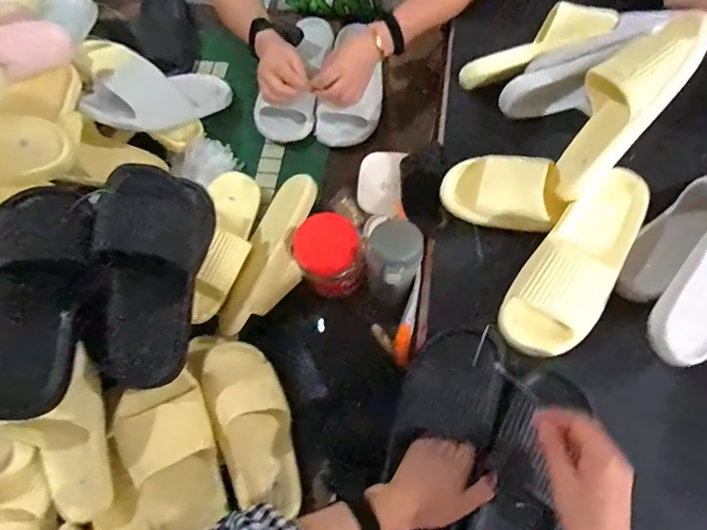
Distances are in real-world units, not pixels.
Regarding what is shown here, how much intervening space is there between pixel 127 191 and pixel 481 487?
1.803ft

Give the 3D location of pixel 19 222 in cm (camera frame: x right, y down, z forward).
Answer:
(-37.2, -4.8, 55.7)

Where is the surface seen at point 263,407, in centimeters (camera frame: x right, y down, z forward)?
(-11.8, 18.9, 63.2)

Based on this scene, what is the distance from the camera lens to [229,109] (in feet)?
2.891

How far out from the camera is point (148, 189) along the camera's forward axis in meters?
0.632

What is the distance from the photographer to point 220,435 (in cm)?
59.4

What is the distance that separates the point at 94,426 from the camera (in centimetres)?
59.6

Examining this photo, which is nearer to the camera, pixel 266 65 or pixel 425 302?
pixel 425 302

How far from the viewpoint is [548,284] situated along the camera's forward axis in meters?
0.576

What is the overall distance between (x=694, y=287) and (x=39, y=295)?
73.7 cm

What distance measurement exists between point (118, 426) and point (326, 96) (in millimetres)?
583

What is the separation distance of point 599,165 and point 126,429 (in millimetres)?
666

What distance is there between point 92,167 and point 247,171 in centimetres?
23.3

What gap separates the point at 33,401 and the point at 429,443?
0.422 m

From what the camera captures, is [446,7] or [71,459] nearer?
[71,459]

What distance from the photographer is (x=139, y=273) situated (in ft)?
1.932

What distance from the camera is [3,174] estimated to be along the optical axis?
0.638 meters

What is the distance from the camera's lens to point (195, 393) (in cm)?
61.7

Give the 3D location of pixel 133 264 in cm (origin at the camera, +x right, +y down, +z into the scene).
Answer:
(-26.3, -0.1, 58.9)

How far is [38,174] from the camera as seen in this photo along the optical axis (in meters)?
0.644

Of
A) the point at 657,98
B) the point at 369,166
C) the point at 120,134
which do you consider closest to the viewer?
the point at 657,98

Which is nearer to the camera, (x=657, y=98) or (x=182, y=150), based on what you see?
(x=657, y=98)

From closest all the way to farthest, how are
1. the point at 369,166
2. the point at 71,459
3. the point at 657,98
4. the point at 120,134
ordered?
1. the point at 657,98
2. the point at 71,459
3. the point at 369,166
4. the point at 120,134
